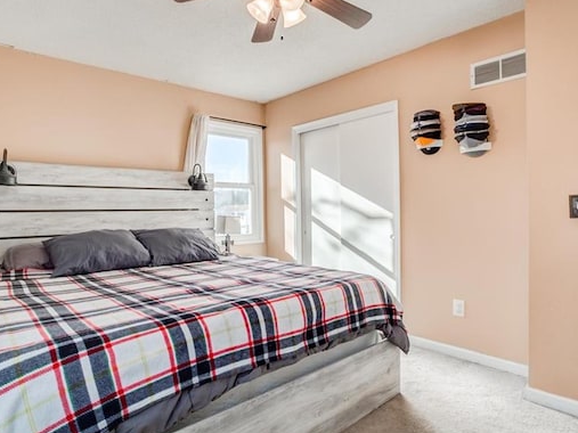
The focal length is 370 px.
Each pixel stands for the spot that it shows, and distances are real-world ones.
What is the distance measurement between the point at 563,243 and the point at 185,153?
128 inches

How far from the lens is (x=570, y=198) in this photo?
2140 millimetres

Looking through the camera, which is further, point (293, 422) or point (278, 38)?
point (278, 38)

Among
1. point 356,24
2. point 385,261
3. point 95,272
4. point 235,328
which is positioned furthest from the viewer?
point 385,261

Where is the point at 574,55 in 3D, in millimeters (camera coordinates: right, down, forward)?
(1545, -878, 2118)

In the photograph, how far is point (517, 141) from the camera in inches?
105

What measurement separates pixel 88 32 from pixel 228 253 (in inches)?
86.1

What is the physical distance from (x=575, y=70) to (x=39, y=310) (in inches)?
115

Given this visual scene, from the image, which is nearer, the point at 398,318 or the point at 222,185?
the point at 398,318

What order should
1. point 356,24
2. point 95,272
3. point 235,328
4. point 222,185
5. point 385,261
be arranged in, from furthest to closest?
point 222,185, point 385,261, point 95,272, point 356,24, point 235,328

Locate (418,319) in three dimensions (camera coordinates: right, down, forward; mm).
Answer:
(1107, 884, 3266)

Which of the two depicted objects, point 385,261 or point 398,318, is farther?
point 385,261

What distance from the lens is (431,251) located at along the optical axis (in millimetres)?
3160

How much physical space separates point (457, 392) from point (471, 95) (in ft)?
6.89

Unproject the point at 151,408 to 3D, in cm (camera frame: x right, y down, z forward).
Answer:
(-48, 66, 126)

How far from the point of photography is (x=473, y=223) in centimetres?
291

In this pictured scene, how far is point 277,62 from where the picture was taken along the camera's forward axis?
337cm

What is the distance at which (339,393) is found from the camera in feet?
6.33

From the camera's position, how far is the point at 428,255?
318cm

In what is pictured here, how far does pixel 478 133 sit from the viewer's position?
2.75m

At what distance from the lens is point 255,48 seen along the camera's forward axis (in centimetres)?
308

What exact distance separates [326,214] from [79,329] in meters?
3.04

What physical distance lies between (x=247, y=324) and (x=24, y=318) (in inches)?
34.1
